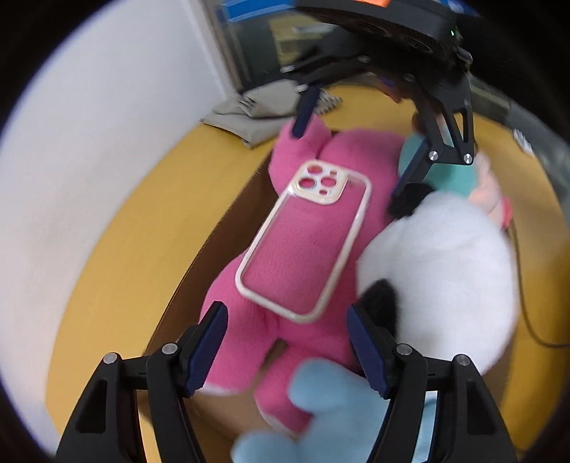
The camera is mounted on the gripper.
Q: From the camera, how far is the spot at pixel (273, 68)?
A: Around 0.679 metres
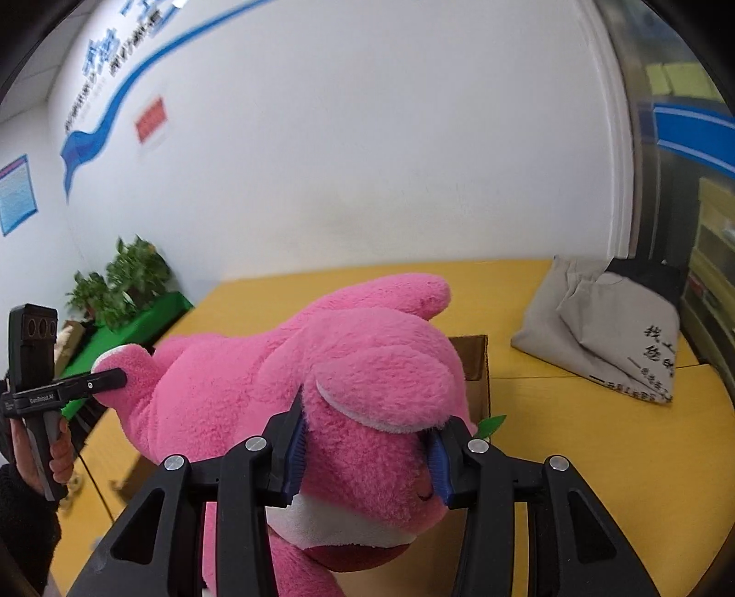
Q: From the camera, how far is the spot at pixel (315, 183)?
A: Around 0.688 metres
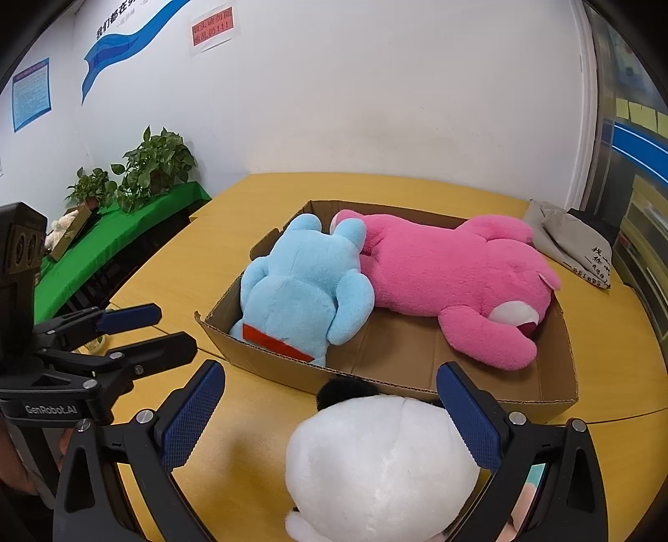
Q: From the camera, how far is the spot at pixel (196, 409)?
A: Around 0.080 metres
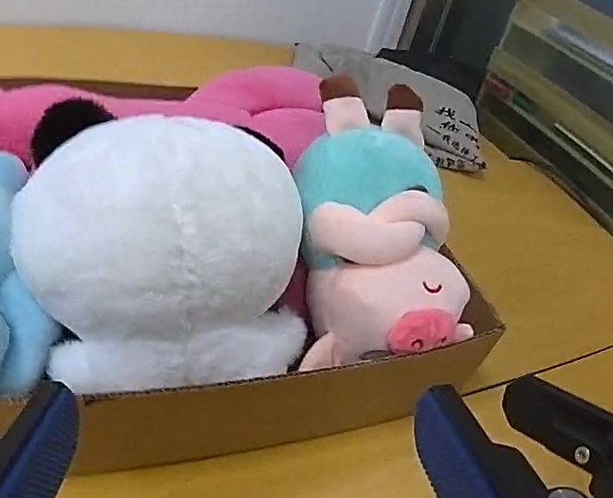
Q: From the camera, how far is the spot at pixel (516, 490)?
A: Around 0.083 metres
